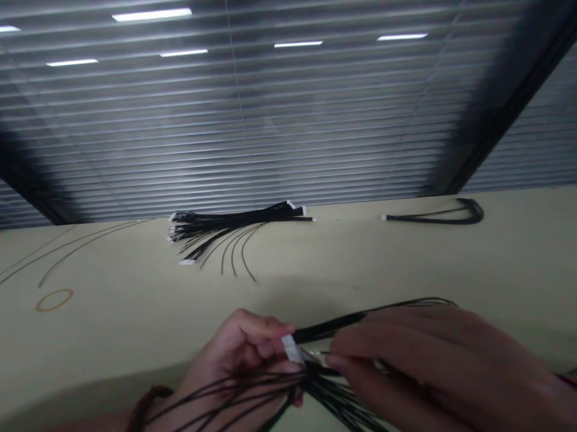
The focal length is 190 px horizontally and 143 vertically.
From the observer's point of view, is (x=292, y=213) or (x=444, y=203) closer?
(x=292, y=213)

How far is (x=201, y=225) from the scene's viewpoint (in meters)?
0.41

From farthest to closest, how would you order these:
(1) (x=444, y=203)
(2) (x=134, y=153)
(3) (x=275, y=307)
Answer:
(1) (x=444, y=203)
(2) (x=134, y=153)
(3) (x=275, y=307)

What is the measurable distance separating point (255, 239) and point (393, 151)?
0.46 meters

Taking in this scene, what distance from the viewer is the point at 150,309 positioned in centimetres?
22.8

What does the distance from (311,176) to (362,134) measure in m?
0.16

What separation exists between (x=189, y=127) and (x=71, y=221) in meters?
0.50

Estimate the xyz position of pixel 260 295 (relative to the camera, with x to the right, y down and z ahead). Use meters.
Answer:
(-0.040, 0.150, 0.263)

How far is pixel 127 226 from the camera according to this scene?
40.5 cm

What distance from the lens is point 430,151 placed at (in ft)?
1.89

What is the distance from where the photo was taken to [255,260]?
327 mm

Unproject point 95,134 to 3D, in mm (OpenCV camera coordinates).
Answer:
(-423, -241, 347)

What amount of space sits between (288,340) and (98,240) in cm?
46.6

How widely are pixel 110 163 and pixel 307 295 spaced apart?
1.886 feet

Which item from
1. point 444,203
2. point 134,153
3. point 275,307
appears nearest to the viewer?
point 275,307

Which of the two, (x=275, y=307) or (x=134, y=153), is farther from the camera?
(x=134, y=153)

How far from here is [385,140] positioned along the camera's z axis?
1.697ft

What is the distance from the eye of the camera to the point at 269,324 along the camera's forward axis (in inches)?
5.30

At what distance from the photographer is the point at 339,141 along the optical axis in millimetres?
483

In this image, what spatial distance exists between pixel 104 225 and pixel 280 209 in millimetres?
452

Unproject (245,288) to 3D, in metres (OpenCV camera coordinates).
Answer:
(-0.064, 0.142, 0.271)

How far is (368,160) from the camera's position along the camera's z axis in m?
0.55
